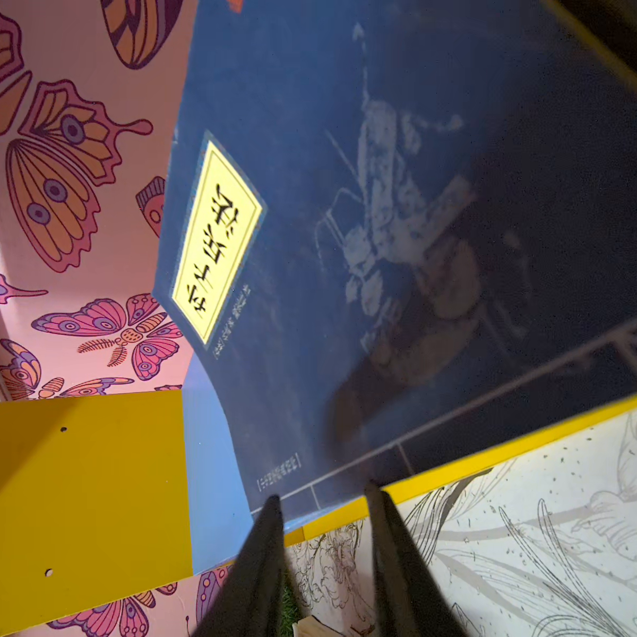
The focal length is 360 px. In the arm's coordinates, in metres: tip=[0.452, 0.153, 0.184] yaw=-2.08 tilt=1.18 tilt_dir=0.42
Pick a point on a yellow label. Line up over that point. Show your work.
Yellow label: at (226, 211)
Where the gripper would land: (635, 441)
Gap right in the picture: about -0.039 m
Gap up in the picture: about 0.088 m
Picture right, in the arm's axes = (cos(yaw), sin(yaw)) = (cos(-2.08), sin(-2.08)) = (-0.487, -0.873)
Picture up, in the arm's axes = (-sin(yaw), cos(yaw)) = (0.873, -0.487)
Move = gap right * picture right + gap up * picture up = -0.039 * (-0.487, -0.873) + 0.088 * (0.873, -0.487) = (0.096, -0.009) m
Target = tip + move = (0.452, 0.153) + (0.096, -0.009) = (0.548, 0.144) m
Length of the move = sqrt(0.096^2 + (-0.009)^2) = 0.096 m
Already lined up (within 0.02 m)? 0.096 >= 0.02, so no
